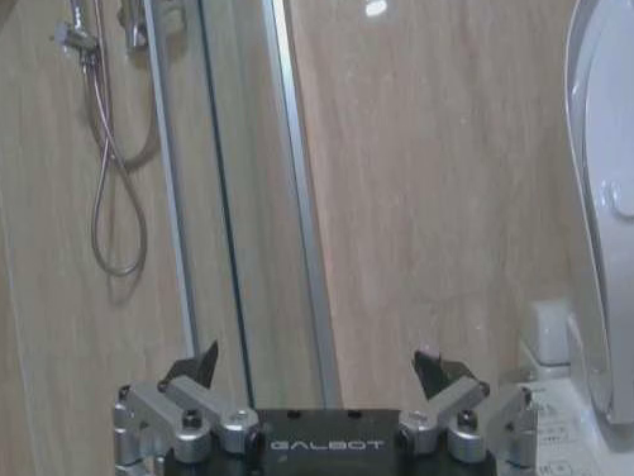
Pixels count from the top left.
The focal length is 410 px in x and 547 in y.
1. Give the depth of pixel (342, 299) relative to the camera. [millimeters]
Approx. 874 mm
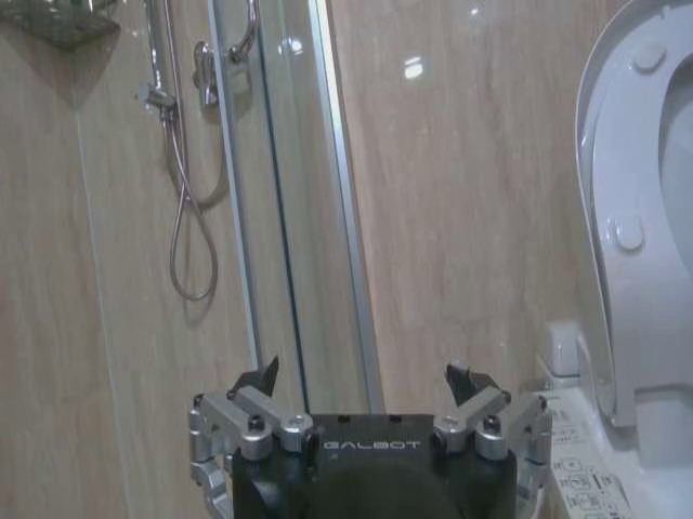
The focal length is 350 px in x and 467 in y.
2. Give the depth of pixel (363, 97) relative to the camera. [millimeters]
Approx. 922 mm
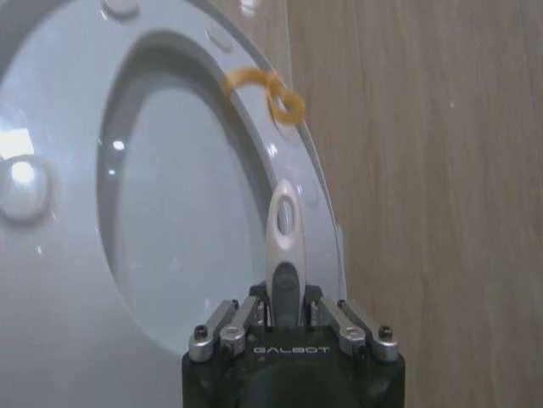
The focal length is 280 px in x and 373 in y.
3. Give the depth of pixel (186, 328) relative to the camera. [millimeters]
Approx. 310 mm
